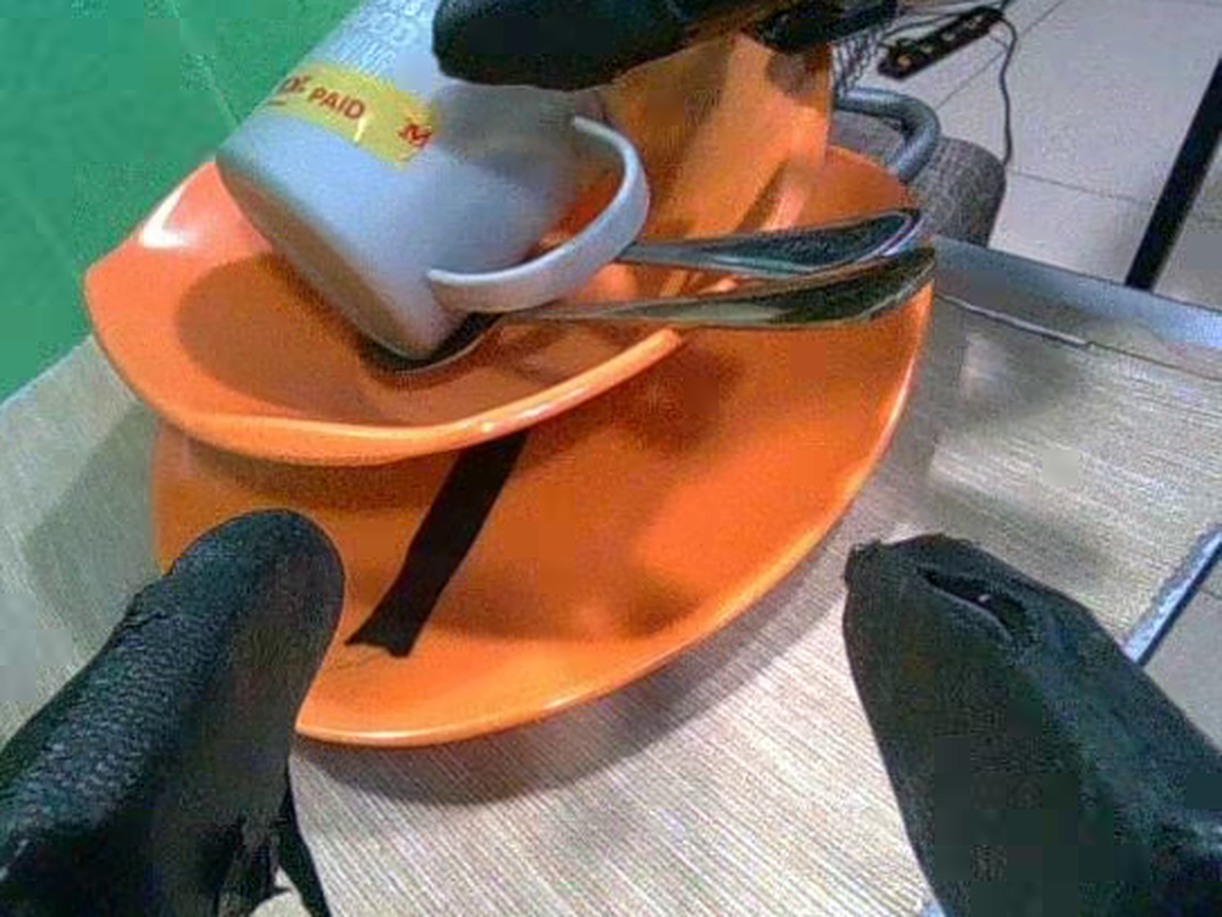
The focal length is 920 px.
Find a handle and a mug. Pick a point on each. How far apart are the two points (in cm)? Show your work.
Handle: pixel (555, 273), depth ≈ 20.6 cm
Mug: pixel (405, 183), depth ≈ 20.7 cm
Gap across the image ≈ 4.0 cm
Depth gap = 20.7 - 20.6 = 0.1 cm
Distance = √(gap across the image² + depth gap²) = √(4.0² + 0.1²) = 4.0 cm
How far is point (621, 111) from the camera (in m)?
0.255
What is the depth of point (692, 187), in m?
0.236
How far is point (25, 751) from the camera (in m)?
0.063
